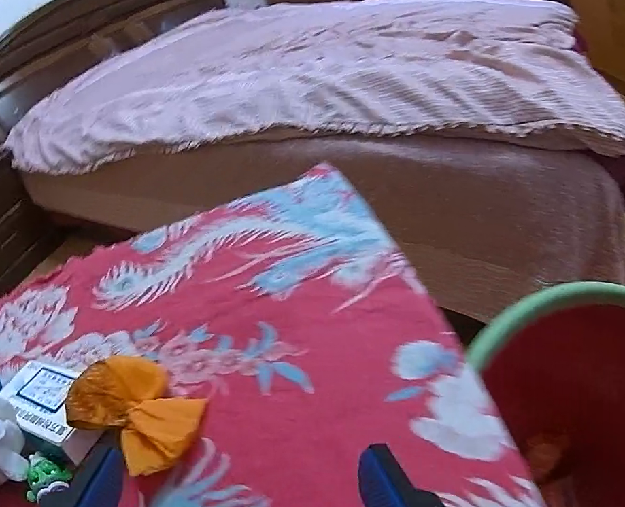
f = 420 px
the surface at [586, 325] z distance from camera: 23.7 cm.
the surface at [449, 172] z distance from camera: 59.3 cm.
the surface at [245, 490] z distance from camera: 15.8 cm.
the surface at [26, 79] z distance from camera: 155.3 cm.
